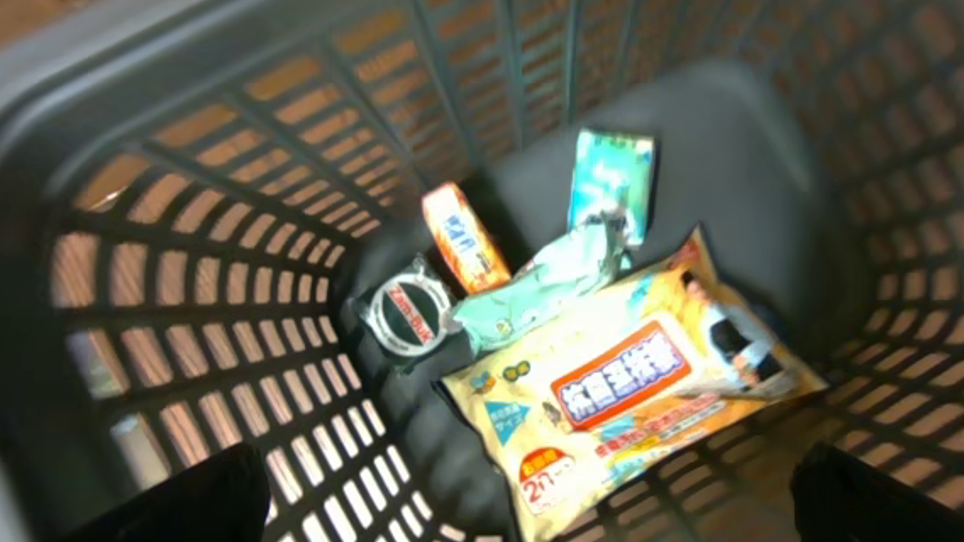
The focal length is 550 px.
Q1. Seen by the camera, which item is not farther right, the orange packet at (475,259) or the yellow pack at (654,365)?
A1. the orange packet

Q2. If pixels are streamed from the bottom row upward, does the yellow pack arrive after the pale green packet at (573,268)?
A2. no

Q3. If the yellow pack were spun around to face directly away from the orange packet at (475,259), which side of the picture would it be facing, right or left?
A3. right

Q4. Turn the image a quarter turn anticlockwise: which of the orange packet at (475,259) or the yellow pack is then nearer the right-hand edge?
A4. the yellow pack

